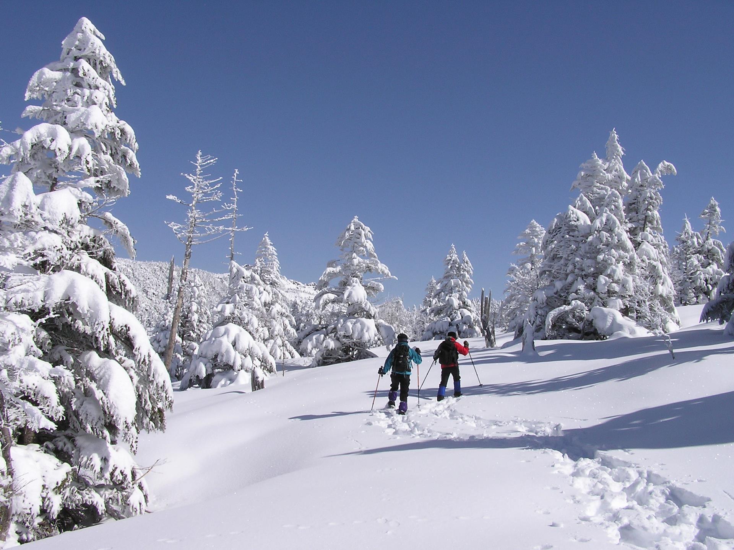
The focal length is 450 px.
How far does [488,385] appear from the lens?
42.1 ft

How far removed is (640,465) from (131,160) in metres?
10.7

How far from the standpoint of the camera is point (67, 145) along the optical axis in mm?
8195

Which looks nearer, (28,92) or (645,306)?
(28,92)

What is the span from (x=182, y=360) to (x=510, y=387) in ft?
89.6

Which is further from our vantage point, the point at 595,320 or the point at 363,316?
the point at 363,316

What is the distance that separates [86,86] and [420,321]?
72.8 meters

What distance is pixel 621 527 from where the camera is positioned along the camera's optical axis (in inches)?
171

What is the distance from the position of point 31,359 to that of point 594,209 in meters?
26.2

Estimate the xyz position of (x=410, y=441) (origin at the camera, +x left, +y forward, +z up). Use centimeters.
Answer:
(-82, 842, -311)

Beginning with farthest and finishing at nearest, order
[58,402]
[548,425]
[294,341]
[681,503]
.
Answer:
[294,341], [548,425], [58,402], [681,503]

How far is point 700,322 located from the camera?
18500 millimetres

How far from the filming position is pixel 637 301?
14867mm

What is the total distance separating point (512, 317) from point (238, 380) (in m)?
20.8

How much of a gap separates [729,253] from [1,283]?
18.2 metres

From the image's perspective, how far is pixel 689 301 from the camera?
43.2 meters

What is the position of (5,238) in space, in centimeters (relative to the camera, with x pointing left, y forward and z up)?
(525, 656, 53)

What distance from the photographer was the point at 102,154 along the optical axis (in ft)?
30.1

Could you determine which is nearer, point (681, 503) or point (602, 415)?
point (681, 503)

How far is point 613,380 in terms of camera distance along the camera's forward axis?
425 inches

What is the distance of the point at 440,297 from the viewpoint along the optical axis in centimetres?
3816

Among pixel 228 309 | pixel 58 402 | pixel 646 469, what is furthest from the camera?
pixel 228 309

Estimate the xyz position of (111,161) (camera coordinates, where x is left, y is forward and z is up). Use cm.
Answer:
(525, 927, 233)
